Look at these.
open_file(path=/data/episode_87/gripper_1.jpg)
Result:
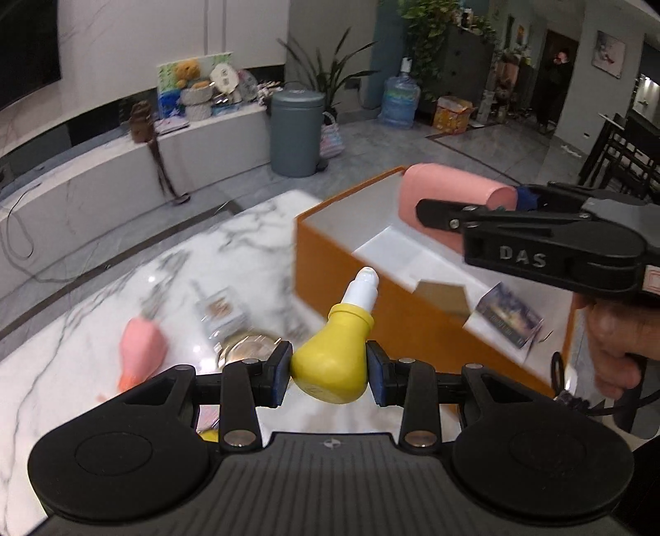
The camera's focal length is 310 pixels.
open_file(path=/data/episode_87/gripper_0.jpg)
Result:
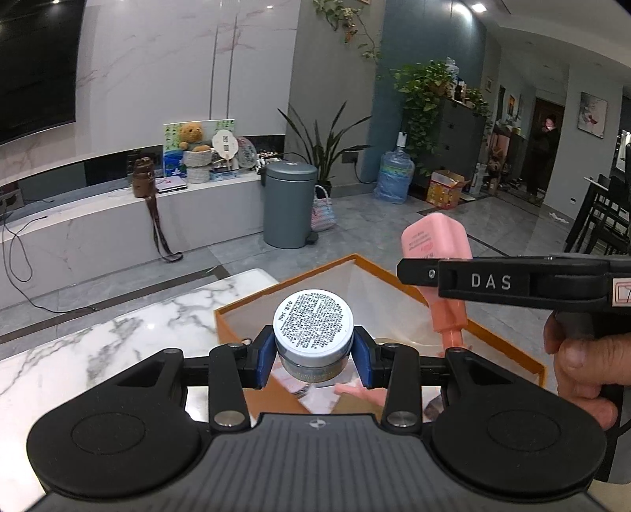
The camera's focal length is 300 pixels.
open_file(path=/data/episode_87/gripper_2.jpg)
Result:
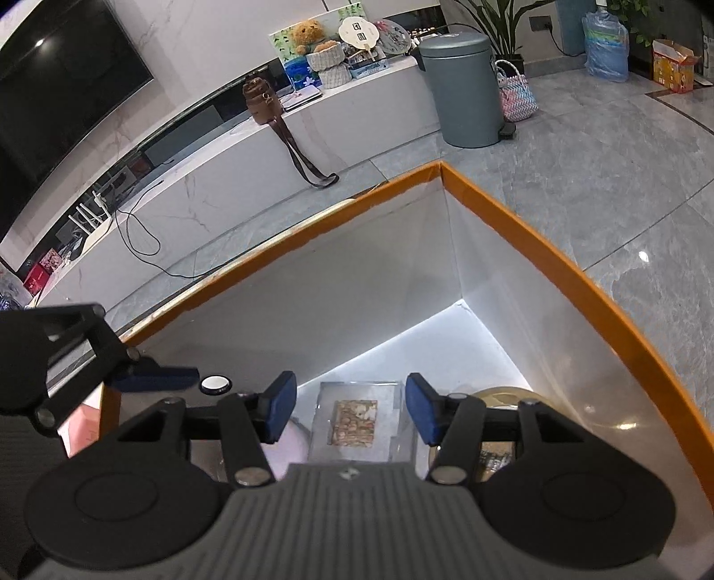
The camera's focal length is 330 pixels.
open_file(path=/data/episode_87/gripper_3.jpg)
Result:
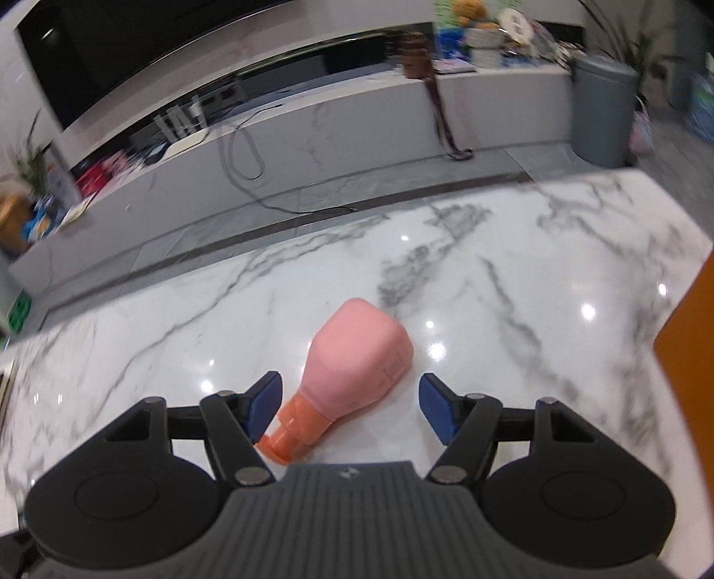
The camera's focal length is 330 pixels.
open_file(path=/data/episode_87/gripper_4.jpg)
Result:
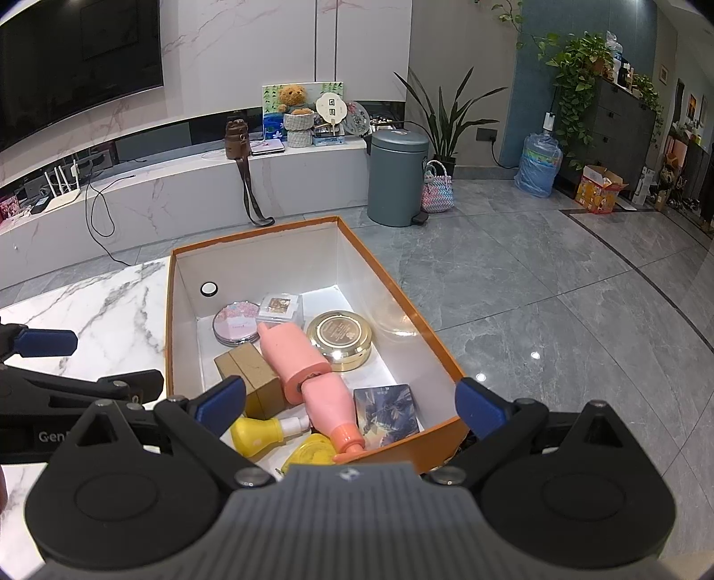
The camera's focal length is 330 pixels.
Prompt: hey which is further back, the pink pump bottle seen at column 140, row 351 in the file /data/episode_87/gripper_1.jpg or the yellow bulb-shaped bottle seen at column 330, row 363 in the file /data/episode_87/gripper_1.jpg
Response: pink pump bottle

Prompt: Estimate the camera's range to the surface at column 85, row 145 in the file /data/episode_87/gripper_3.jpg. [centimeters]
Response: 114.0

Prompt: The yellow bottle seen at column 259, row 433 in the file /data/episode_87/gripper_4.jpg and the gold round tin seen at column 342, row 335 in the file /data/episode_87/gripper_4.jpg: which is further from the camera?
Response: gold round tin

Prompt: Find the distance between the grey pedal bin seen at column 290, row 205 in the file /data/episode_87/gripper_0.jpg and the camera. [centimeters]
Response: 134.4

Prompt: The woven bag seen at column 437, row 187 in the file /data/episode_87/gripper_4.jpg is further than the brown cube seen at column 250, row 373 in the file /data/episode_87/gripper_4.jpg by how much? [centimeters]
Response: 120.4

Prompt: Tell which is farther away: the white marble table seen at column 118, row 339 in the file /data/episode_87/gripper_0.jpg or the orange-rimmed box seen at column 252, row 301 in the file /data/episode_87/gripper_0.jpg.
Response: white marble table

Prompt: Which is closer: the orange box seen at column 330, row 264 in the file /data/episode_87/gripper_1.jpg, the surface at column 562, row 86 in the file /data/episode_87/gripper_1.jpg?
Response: orange box seen at column 330, row 264 in the file /data/episode_87/gripper_1.jpg

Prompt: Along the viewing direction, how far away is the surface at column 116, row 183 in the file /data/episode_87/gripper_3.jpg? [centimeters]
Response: 116.4

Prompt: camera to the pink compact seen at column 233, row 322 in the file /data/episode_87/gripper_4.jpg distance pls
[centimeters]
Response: 41.0

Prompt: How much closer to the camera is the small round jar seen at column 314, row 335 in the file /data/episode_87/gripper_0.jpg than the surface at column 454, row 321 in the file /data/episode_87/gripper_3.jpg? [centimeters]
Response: 8.7

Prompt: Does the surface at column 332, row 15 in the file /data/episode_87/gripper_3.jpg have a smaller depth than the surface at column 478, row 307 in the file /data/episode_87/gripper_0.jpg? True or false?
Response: True

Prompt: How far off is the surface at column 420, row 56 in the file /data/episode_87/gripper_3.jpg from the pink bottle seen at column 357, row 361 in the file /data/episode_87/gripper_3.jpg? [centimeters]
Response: 111.1

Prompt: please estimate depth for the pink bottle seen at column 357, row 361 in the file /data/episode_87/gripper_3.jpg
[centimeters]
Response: 16.5

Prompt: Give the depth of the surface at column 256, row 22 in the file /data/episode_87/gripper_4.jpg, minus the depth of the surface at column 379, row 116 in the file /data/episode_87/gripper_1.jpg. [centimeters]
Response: -114.1

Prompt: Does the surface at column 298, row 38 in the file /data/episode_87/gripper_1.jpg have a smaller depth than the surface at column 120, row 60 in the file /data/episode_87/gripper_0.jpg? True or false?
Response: False

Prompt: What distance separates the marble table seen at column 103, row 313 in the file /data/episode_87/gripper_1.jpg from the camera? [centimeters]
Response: 32.9

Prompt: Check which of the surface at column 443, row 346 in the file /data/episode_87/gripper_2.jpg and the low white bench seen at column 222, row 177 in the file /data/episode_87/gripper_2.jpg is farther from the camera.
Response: low white bench seen at column 222, row 177 in the file /data/episode_87/gripper_2.jpg

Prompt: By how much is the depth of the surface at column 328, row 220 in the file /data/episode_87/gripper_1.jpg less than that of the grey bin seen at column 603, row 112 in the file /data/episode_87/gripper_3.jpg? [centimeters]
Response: 40.3

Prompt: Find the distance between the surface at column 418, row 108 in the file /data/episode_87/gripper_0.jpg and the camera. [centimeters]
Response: 211.0

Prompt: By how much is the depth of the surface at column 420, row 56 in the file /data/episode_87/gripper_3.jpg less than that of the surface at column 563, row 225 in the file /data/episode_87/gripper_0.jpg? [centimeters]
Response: 199.1

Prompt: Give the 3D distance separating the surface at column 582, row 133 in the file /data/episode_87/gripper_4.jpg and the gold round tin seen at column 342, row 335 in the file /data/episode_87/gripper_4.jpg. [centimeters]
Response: 231.8

